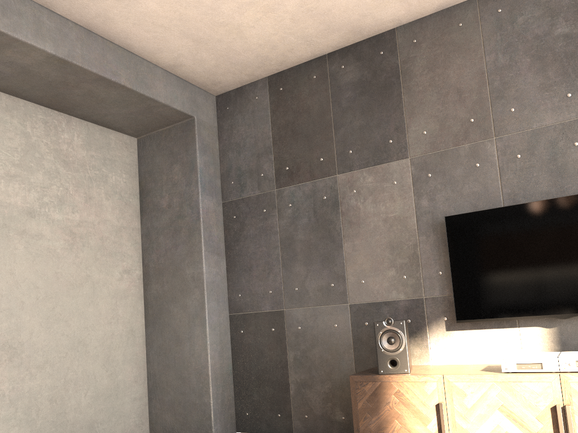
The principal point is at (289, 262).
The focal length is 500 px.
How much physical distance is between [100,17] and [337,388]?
313cm

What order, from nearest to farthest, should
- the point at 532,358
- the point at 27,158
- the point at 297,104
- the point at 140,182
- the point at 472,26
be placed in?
the point at 532,358 → the point at 472,26 → the point at 27,158 → the point at 297,104 → the point at 140,182

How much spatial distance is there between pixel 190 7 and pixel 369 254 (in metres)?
2.12

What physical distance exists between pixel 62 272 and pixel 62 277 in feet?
0.13

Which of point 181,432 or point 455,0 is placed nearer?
point 455,0

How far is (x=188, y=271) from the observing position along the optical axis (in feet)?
14.1

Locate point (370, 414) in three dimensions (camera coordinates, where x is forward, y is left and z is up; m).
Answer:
(3.13, -0.51, -0.96)

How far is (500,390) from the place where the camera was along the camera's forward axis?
2740 millimetres

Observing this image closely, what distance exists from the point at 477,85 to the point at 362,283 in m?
1.60

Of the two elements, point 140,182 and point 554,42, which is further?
point 140,182

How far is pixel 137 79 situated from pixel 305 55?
1.35 meters

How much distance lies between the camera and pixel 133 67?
150 inches

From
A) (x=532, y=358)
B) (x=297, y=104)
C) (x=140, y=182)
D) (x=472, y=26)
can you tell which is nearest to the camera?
(x=532, y=358)

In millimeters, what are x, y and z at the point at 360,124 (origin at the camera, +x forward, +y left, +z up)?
(3848, -556, 1065)

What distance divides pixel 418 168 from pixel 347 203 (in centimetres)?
59

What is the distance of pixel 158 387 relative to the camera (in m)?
4.41

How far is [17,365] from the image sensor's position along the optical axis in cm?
352

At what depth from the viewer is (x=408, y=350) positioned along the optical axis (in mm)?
3124

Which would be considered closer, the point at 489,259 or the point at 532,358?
the point at 532,358

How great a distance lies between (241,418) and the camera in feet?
14.1

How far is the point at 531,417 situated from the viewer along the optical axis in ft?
8.70

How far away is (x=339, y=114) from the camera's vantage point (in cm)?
395

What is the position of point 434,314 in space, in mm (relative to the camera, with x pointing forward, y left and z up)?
(3474, -1013, -368)
